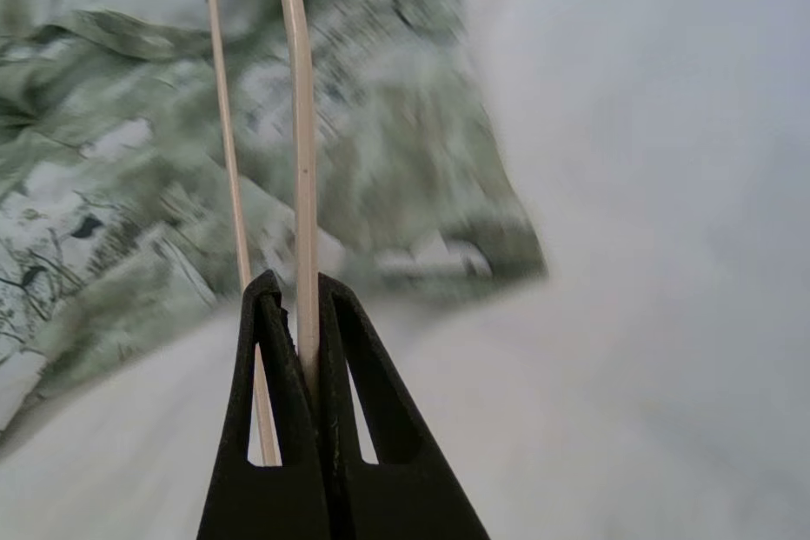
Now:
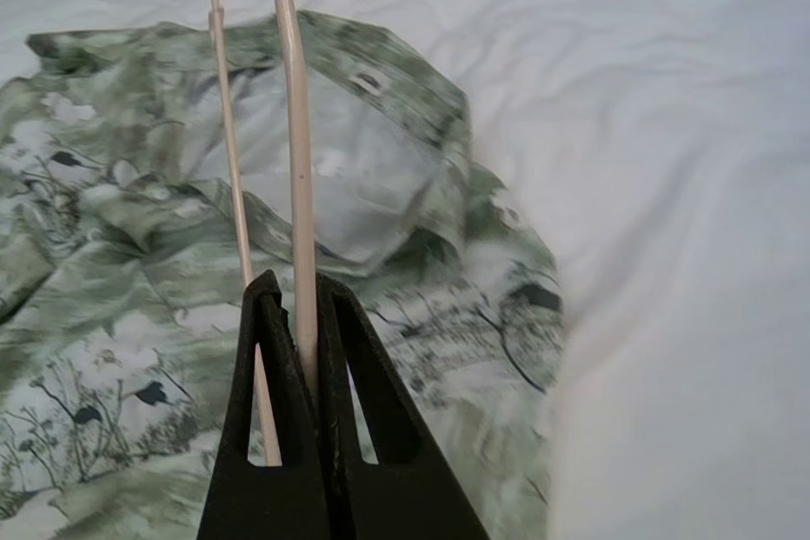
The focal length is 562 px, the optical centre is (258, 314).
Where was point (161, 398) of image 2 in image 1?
[96, 224]
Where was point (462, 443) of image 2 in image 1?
[395, 118]
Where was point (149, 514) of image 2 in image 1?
[124, 325]
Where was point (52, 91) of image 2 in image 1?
out of view
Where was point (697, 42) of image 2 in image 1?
out of view
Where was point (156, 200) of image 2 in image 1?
[21, 60]
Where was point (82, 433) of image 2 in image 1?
[32, 290]
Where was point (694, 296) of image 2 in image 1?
out of view
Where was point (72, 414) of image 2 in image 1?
[18, 283]
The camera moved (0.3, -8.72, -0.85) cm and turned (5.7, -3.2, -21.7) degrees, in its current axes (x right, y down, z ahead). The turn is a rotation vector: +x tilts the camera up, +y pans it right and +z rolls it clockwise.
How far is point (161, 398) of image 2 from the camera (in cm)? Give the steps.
In image 1: (96, 224)
Lens distortion: small
With the camera's turn undone = (96, 224) rotated by (-5.7, 3.2, 21.7) degrees = (164, 234)
Shift in y = 234 − 398 = -164 px
Pixels from centre = 234 − 314 = -80 px
Depth = (focal length × move down − pixels from centre × move ahead) / shift = (562 × (-8.72) − (-80) × (-0.85)) / (-164) = (-4900.64 − 68) / (-164) = -4968.64 / (-164) = 30.3 cm
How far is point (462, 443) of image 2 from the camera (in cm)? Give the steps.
In image 1: (395, 118)
Lens distortion: small
With the camera's turn undone = (395, 118) rotated by (-5.7, 3.2, 21.7) degrees = (477, 244)
Shift in y = 244 − 443 = -199 px
Pixels from centre = 244 − 314 = -70 px
Depth = (focal length × move down − pixels from centre × move ahead) / shift = (562 × (-8.72) − (-70) × (-0.85)) / (-199) = (-4900.64 − 59.5) / (-199) = -4960.14 / (-199) = 24.9 cm
